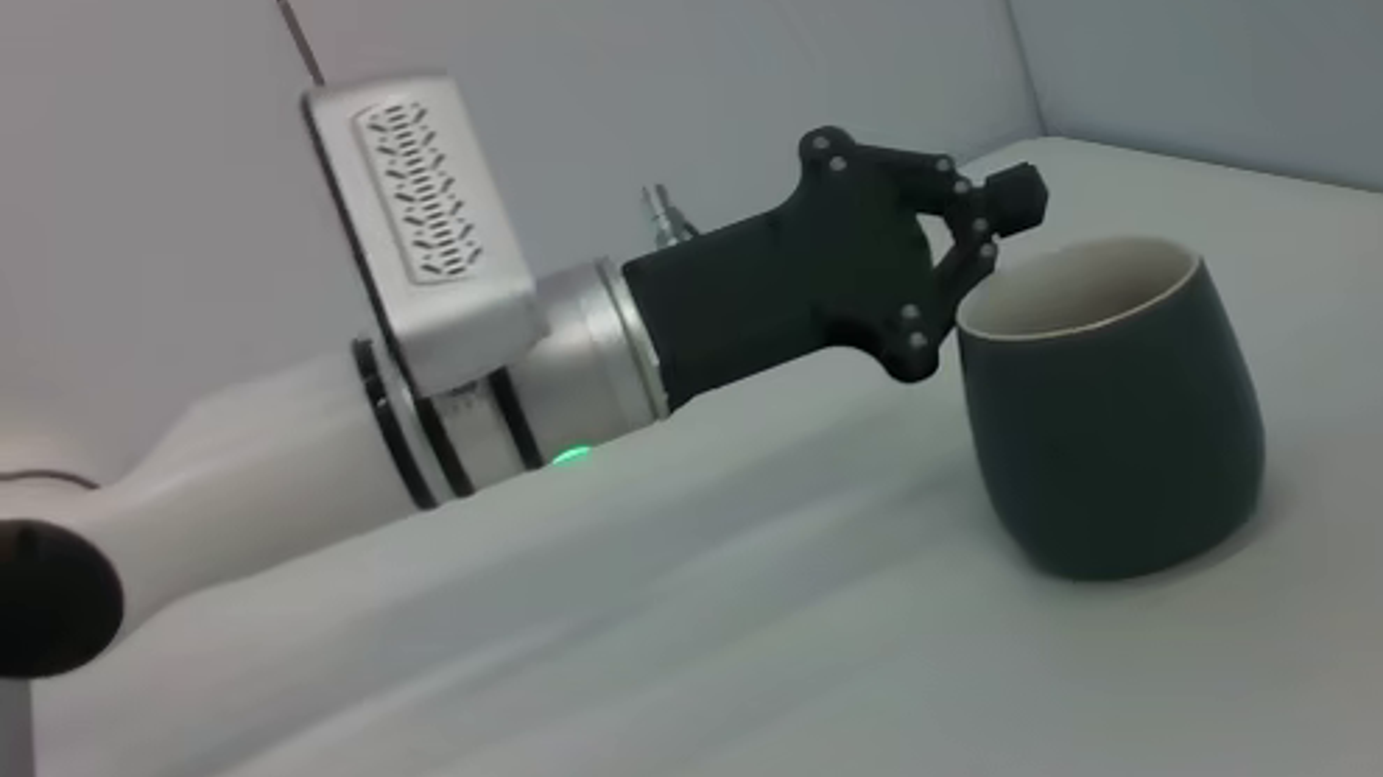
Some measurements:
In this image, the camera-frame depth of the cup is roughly 506mm.
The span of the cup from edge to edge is 89mm.
